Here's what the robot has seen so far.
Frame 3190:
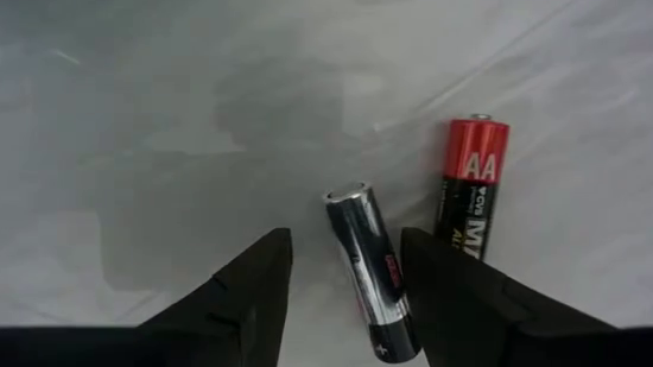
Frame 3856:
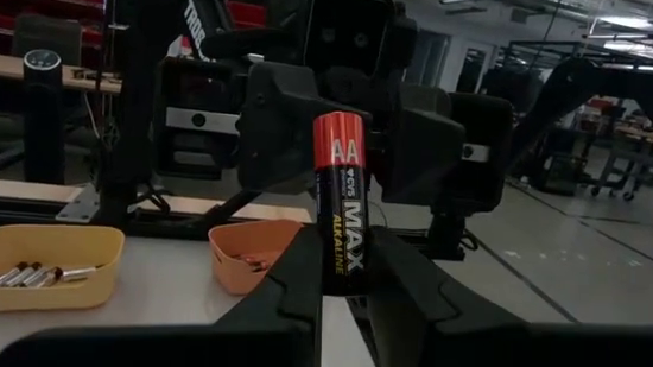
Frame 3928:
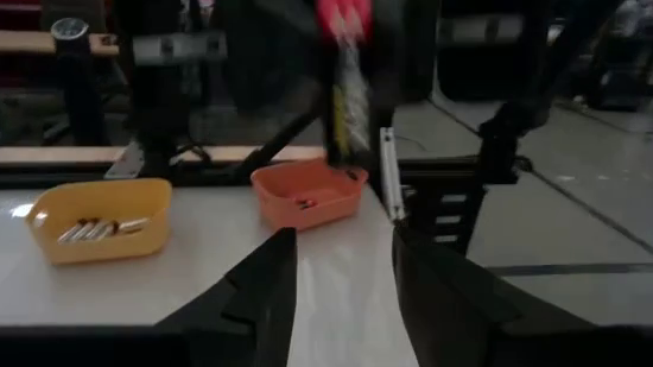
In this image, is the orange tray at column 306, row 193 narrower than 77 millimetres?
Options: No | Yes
No

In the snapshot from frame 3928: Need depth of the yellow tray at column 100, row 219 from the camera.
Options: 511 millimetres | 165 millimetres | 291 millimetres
511 millimetres

